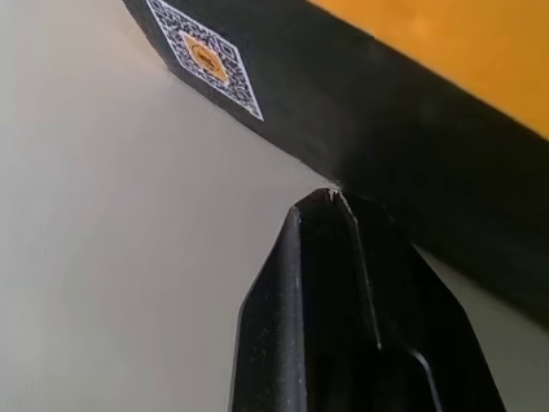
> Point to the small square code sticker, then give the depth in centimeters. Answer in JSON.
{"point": [205, 55], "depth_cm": 9.3}
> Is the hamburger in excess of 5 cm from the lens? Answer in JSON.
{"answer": null}
